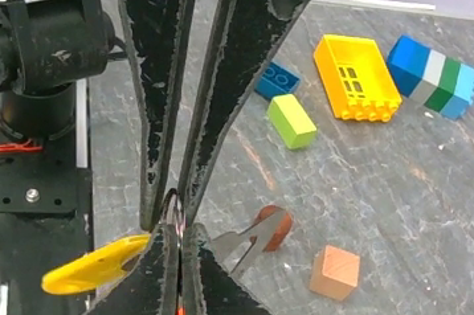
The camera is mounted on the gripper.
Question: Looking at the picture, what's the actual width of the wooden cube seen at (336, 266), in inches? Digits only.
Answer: 1.4

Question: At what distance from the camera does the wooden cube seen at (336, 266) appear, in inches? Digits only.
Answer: 18.1

